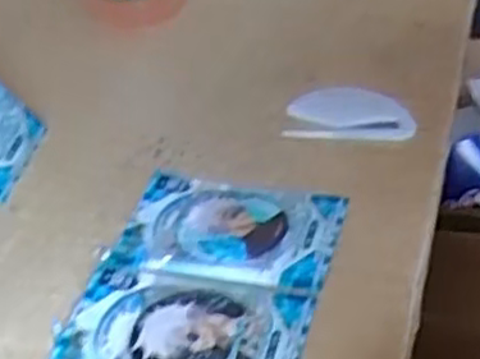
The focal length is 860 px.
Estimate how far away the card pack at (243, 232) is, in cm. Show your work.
Endpoints: (129, 219), (335, 249)
Actual size ≈ 10.0 cm
Size in pixels = √((335 - 129)² + (249 - 219)²) = 208 px
Distance = focal length × actual size / size in pixels = 860 × 10.0 / 208 = 41.3 cm
